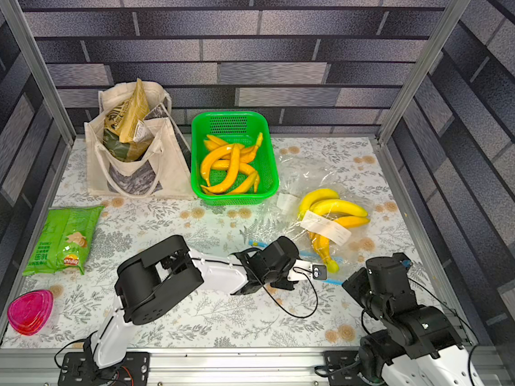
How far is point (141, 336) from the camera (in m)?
0.81
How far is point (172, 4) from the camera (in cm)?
90.5
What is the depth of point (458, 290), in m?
0.90
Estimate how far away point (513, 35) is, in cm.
73.1
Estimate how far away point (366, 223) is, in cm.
96.5
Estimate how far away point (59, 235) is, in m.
0.91
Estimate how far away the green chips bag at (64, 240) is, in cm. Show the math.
Edge pixels: (39, 233), (89, 248)
Real span ≈ 14.5 cm
Span in pixels = √((89 − 39)² + (248 − 233)²) = 52 px
Focal length ≈ 330 px
Distance from the camera = focal length × real span ÷ span in pixels = 330 × 14.5 ÷ 52 = 92.0 cm
